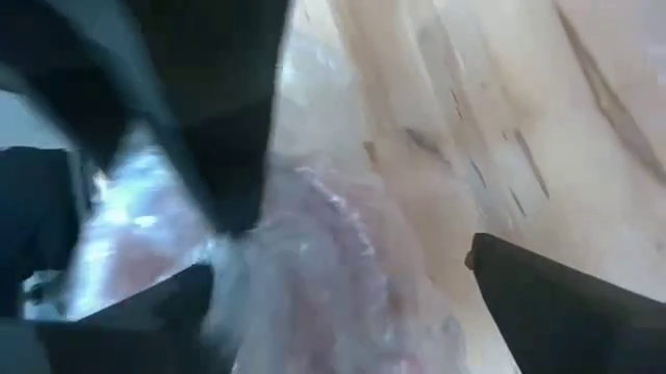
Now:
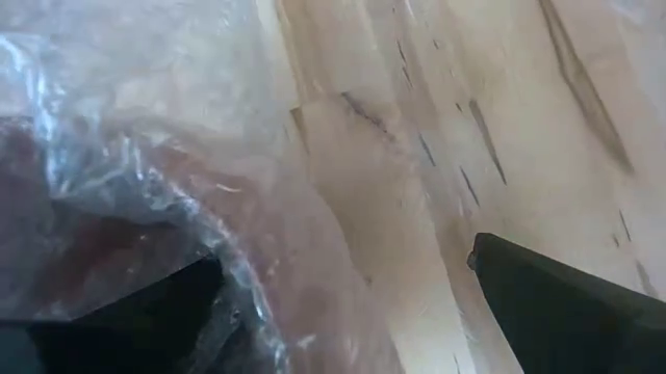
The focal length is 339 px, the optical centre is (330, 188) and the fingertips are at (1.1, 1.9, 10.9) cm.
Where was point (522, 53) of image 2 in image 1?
[560, 90]
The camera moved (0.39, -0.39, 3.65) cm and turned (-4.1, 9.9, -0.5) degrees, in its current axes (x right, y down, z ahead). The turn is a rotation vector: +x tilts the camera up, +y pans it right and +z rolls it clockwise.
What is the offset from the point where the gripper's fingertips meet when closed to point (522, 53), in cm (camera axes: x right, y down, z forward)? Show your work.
In image 1: (560, 90)
Lens distortion: small
Corrected for the turn = (560, 90) rotated by (4.1, -9.9, 0.5) degrees = (487, 75)
Shift in x = 487 - 522 = -35 px
Pixels from centre = 487 - 330 = 157 px
Depth = (focal length * move right - pixels from centre * move ahead) / shift = (339 * 0.39 - 157 * 3.65) / (-35) = (132.21 - 573.05) / (-35) = -440.84 / (-35) = 12.6 cm
Right of the camera = (x - centre x) * depth / focal length = (522 - 330) * 12.6 / 339 = 7.1 cm
Down from the camera = (y - centre y) * depth / focal length = (53 - 188) * 12.6 / 339 = -5.0 cm
Offset = (right, down, depth) - fingertips = (7.1, -5.0, 12.6) - (1.1, 1.9, 10.9) = (6.0, -6.9, 1.7) cm
Is that point where the fingertips would close? no
